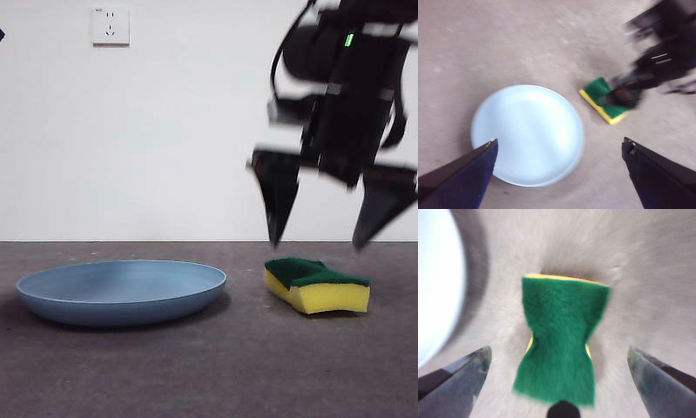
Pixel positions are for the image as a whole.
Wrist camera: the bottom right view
I need to know: is the plate at (435, 287) nearer the camera than the sponge at (559, 339) is? True or false?
False.
Estimate the real-world distance between point (673, 246) and the sponge at (559, 339).
128mm.
Along the viewing direction, how far away is point (519, 265)?
181mm.
Not the pixel distance, the real one: how far is the plate at (435, 287) from point (669, 317)?
212mm.
does point (615, 234) exceed 130mm in distance from the camera
True or false?
True.
how far past point (446, 389) is point (466, 225), depth-wise
95mm.
What distance separates point (577, 250) from the camera?
176mm.
In this photo, does point (669, 317) lie less than 360mm from the point the shot was taken from? True or false?
True.
